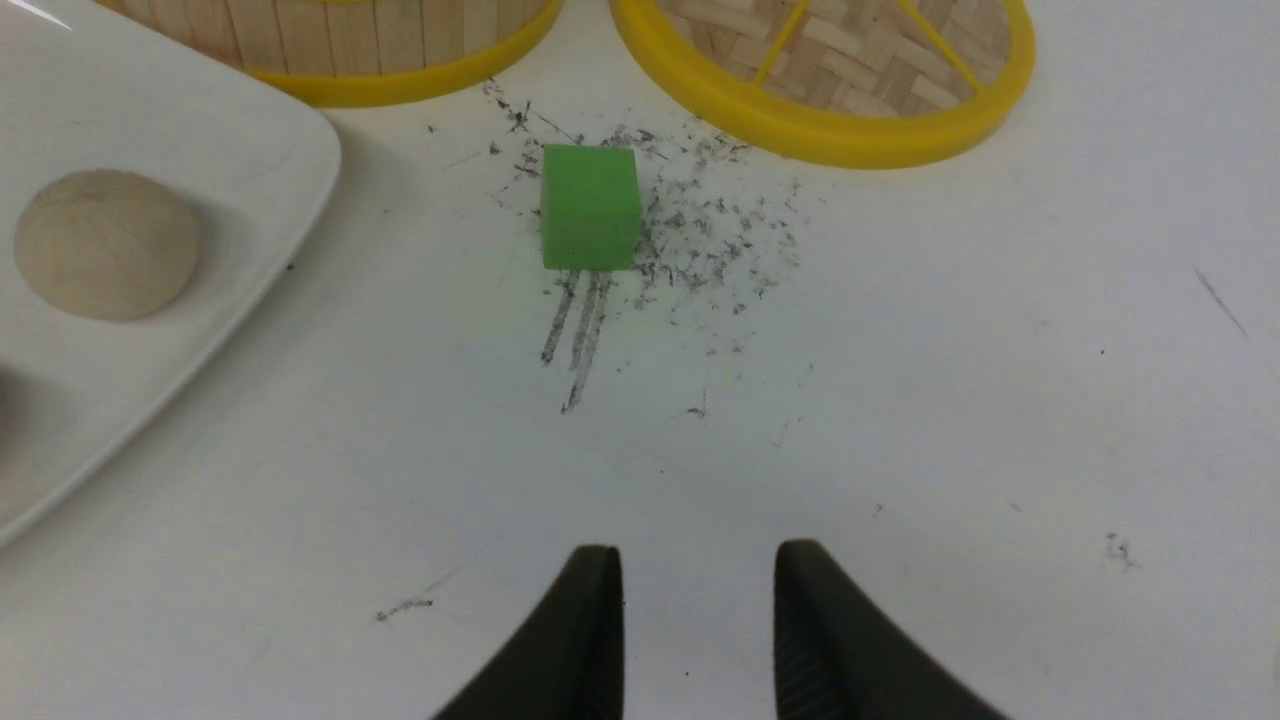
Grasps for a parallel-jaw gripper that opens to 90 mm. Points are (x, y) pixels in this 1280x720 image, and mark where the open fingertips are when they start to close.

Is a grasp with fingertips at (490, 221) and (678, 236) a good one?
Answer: Yes

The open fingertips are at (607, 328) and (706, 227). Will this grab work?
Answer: No

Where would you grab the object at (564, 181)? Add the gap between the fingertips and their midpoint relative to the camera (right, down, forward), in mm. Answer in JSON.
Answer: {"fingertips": [[512, 222], [654, 228]], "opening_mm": 56, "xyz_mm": [-30, -60, 359]}

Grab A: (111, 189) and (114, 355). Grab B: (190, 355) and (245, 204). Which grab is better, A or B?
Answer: A

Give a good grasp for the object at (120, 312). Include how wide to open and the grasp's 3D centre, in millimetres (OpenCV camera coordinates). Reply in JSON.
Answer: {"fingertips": [[1, 311], [229, 219]], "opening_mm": 75, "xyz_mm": [-181, -38, 305]}

